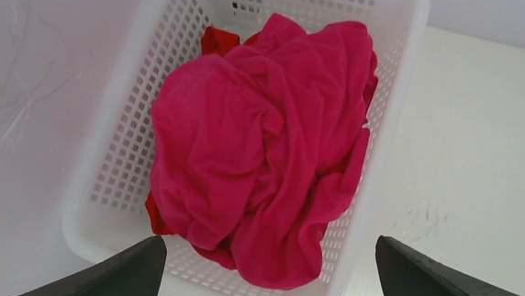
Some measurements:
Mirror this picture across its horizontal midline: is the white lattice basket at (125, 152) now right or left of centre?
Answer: Left.
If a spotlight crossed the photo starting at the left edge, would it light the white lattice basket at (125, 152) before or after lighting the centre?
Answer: Before.
